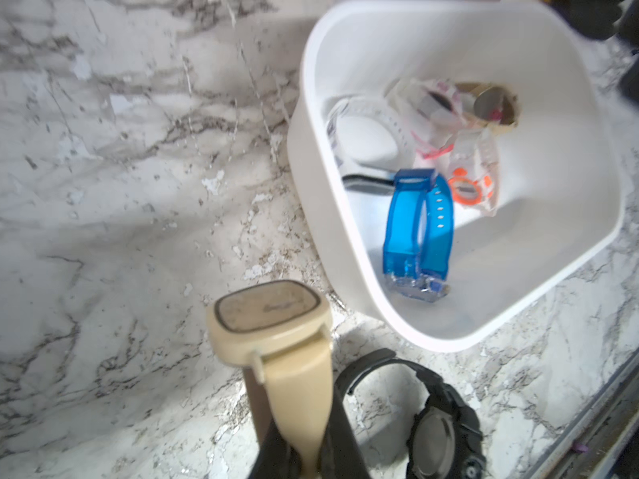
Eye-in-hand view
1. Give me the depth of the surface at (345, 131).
18.3 centimetres
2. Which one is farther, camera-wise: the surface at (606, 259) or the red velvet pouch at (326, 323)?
not visible
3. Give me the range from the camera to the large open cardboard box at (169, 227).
not found
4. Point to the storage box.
(308, 136)
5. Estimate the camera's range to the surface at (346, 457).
6.2 centimetres
